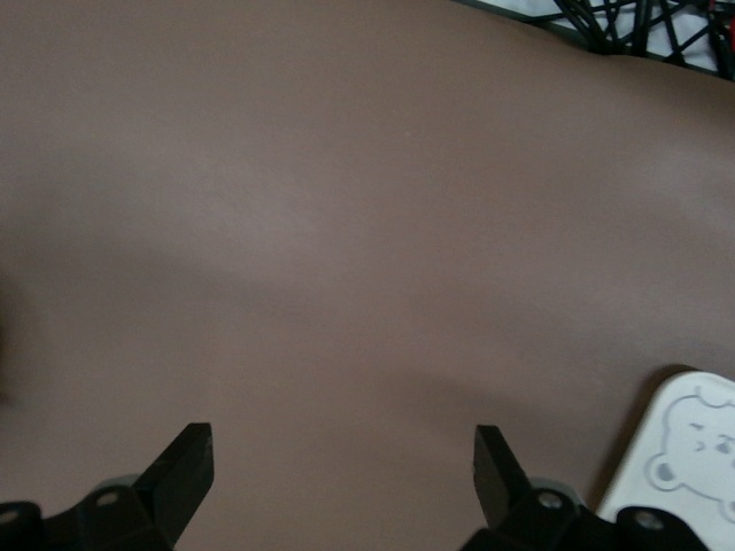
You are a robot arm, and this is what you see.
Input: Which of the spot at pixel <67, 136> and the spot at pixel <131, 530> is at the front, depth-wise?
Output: The spot at pixel <131, 530>.
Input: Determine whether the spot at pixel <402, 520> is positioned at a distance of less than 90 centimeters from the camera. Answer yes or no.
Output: Yes.
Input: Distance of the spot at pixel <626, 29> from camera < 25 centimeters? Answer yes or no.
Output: No.
